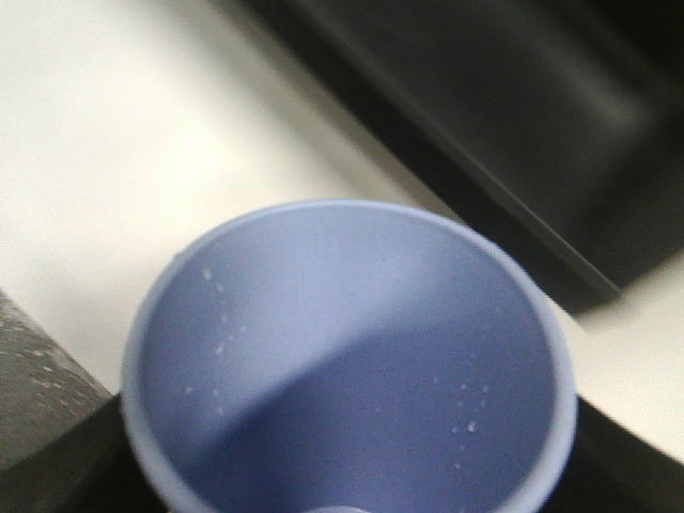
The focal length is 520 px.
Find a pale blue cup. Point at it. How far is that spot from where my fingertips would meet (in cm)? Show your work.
Where the fingertips would meet: at (352, 388), depth ~ 11.7 cm
Pale blue cup: at (353, 362), depth ~ 14.7 cm
Ahead = object depth - fingertip depth = 14.7 - 11.7 = 3.0 cm
Right of the fingertips ~ 0.1 cm
Down from the fingertips ~ 0.1 cm
Total distance = sqrt(ahead**2 + right**2 + down**2) = sqrt(3.0**2 + 0.1**2 + 0.1**2) = 3.0 cm
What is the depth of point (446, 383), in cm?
12.8
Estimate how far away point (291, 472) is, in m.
0.094
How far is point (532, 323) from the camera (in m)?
0.111
